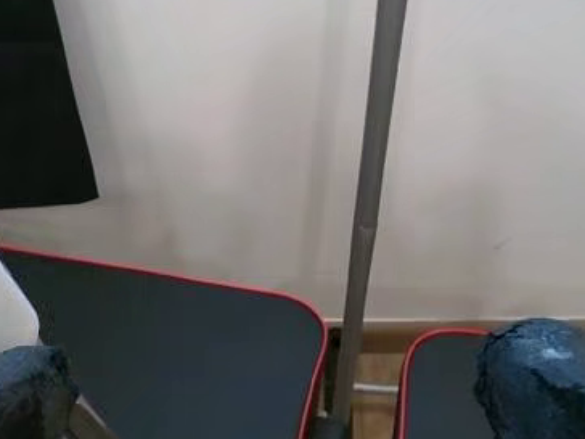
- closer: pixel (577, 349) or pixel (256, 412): pixel (577, 349)
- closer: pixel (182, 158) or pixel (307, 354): pixel (307, 354)
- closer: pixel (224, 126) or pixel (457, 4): pixel (457, 4)
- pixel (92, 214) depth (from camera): 786 mm
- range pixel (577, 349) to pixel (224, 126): 624 mm
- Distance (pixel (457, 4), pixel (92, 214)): 471 mm
